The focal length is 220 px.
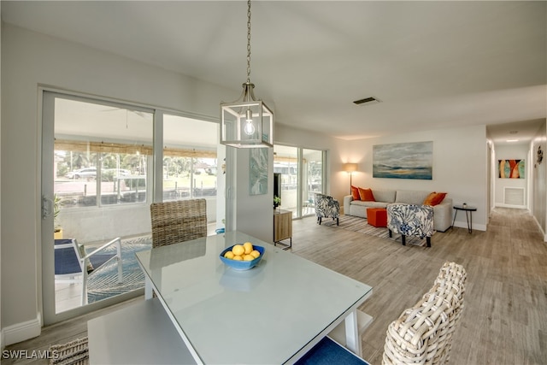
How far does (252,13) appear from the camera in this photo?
5.33 ft

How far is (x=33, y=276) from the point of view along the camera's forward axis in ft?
5.93

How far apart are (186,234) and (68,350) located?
113cm

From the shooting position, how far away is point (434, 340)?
1.82ft

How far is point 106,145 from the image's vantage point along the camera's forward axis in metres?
2.23

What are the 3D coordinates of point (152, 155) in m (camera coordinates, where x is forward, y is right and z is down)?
(2.48, -1.39, -0.31)

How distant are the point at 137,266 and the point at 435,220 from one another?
573 cm

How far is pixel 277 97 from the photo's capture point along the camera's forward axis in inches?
135

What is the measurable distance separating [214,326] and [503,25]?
2.90 meters

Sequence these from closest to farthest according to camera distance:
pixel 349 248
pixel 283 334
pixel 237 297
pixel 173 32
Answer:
pixel 283 334 < pixel 237 297 < pixel 173 32 < pixel 349 248

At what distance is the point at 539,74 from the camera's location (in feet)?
8.20

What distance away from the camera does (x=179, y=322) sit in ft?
2.95

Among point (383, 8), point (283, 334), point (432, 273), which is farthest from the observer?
point (432, 273)

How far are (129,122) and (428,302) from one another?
2850mm

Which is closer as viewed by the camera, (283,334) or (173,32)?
(283,334)

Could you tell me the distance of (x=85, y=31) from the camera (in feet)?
6.00

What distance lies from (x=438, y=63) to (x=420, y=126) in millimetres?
3611

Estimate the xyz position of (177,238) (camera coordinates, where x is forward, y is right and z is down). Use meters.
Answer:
(2.04, -0.91, 0.53)

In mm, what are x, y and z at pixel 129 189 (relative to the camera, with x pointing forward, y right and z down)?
(2408, -1608, 76)

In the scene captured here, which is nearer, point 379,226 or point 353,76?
point 353,76

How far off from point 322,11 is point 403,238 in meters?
3.96

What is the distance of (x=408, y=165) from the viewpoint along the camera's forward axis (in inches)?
244

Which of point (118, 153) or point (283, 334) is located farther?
point (118, 153)
